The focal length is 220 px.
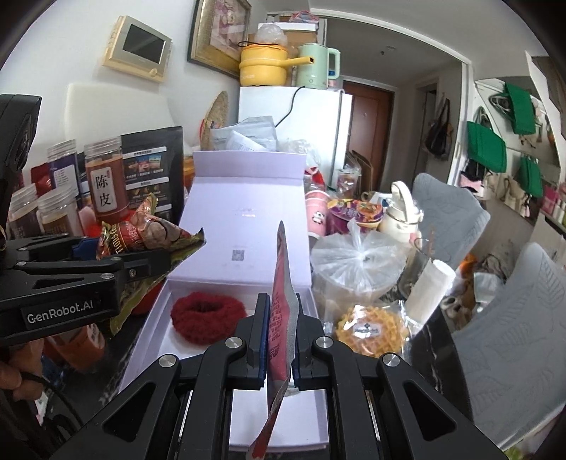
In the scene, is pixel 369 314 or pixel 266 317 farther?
pixel 369 314

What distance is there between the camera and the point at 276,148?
523mm

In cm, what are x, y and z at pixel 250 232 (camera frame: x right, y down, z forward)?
(-4.6, -1.5, 35.3)

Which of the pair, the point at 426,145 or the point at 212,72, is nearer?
the point at 212,72

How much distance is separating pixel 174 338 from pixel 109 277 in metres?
0.247

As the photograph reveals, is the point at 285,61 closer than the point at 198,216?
No

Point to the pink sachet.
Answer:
[281, 300]

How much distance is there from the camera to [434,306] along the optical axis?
266mm

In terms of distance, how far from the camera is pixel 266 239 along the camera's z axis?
34.8 cm

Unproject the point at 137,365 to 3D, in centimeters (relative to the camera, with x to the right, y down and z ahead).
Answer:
(-16.5, 14.6, 18.6)

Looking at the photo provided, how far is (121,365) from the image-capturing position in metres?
0.211

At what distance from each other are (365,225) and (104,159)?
0.466 metres

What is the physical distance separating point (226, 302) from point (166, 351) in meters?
0.118

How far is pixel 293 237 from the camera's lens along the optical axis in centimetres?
35.4

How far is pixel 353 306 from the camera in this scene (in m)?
0.290

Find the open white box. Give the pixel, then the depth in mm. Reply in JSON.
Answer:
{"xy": [156, 318], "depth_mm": 255}

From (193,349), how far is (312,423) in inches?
7.30

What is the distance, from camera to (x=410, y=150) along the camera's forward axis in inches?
96.99

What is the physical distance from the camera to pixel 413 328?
296 mm
